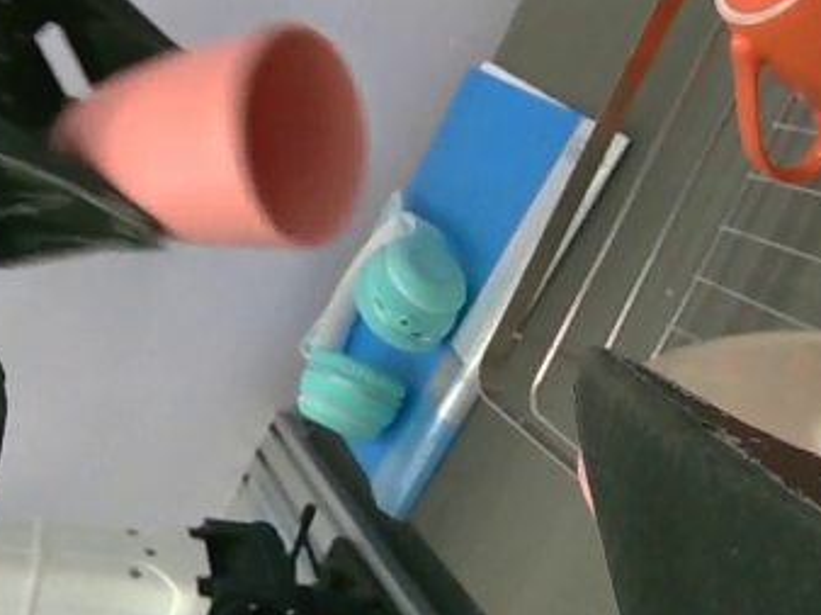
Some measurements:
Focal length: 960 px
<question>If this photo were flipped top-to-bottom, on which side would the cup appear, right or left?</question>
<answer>left</answer>
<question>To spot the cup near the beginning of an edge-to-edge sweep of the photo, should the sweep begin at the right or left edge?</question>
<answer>left</answer>
